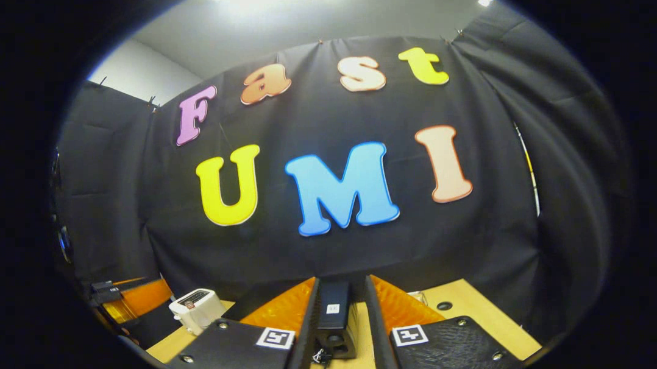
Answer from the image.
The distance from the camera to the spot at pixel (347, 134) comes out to 0.68 meters.
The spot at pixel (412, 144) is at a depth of 0.66 meters.
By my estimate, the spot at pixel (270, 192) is 0.68 meters from the camera.
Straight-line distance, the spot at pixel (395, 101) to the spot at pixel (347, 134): 0.26 meters.
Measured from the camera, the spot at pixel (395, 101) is 0.69 meters away.
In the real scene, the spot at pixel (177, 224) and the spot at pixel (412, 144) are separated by 1.04 meters, point to point.
